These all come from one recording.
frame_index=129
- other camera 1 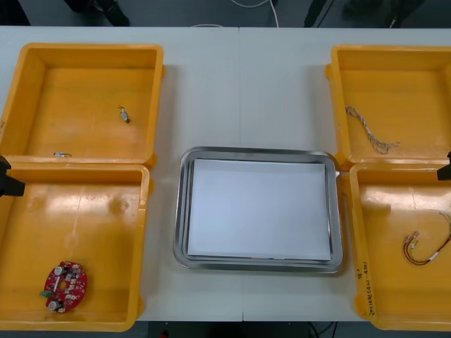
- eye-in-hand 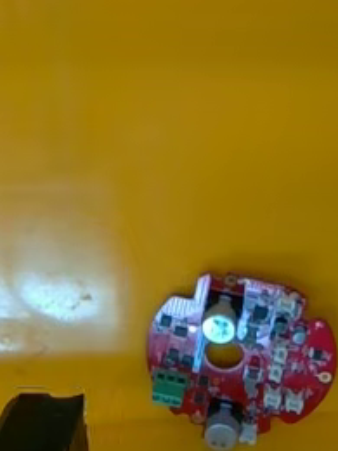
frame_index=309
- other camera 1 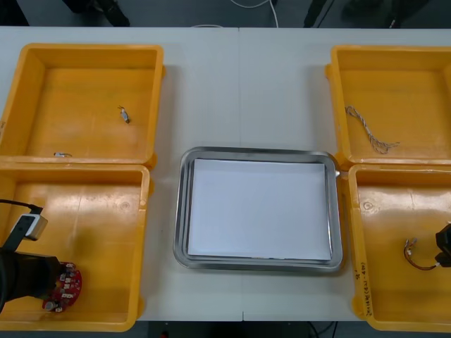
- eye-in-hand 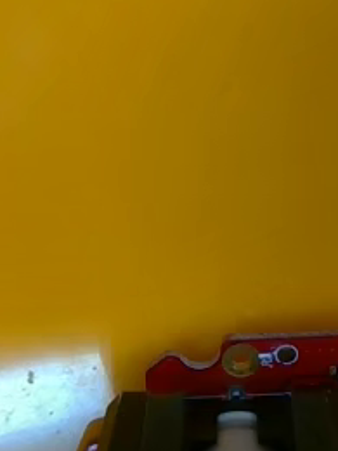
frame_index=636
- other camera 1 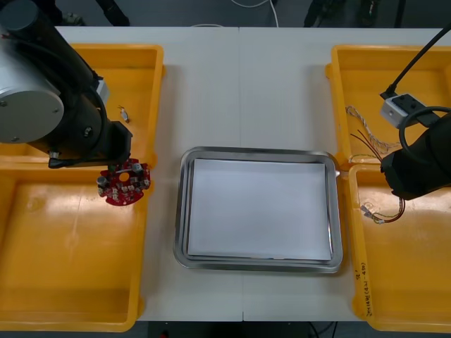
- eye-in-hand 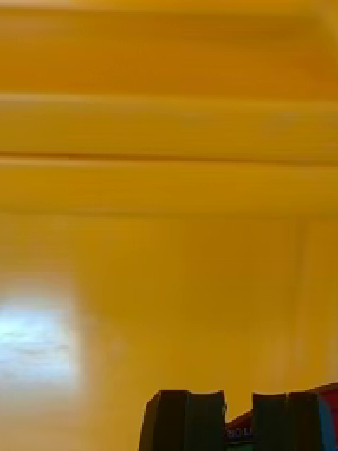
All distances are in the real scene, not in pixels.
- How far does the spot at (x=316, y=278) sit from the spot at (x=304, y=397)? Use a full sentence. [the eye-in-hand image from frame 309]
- The real-world distance between the spot at (x=304, y=397) and the spot at (x=316, y=278) is approximately 0.019 metres.
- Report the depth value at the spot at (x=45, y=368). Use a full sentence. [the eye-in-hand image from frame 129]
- The image puts the spot at (x=45, y=368) at a depth of 0.358 metres.
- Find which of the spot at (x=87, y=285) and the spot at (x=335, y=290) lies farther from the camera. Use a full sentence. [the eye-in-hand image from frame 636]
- In terms of distance to the camera, between the spot at (x=87, y=285) and the spot at (x=335, y=290) the larger belongs to the spot at (x=87, y=285).
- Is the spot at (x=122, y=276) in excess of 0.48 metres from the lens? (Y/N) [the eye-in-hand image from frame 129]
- N.
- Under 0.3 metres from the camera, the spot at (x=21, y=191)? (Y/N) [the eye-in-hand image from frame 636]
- Y.
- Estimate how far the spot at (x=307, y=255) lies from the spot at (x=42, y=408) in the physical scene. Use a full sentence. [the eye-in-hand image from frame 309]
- The distance of the spot at (x=42, y=408) from the spot at (x=307, y=255) is about 0.049 metres.
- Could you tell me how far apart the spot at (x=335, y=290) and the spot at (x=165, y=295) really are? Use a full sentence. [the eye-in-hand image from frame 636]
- Measured point to point, the spot at (x=335, y=290) and the spot at (x=165, y=295) are 0.072 metres apart.
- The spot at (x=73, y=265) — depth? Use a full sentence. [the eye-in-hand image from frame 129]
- In camera coordinates, the spot at (x=73, y=265) has a depth of 0.328 metres.
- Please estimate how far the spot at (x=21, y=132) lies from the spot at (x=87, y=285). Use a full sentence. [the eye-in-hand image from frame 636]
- The spot at (x=87, y=285) lies at a distance from the spot at (x=21, y=132) of about 0.106 metres.
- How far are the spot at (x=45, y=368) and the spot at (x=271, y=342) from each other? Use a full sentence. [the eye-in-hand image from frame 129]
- The distance separating the spot at (x=45, y=368) and the spot at (x=271, y=342) is roughly 0.111 metres.
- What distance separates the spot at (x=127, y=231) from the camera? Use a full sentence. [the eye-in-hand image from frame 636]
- The spot at (x=127, y=231) appears at a camera distance of 0.246 metres.
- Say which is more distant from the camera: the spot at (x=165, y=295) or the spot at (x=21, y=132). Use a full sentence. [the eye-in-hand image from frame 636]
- Between the spot at (x=165, y=295) and the spot at (x=21, y=132), the object deeper in the scene is the spot at (x=165, y=295).
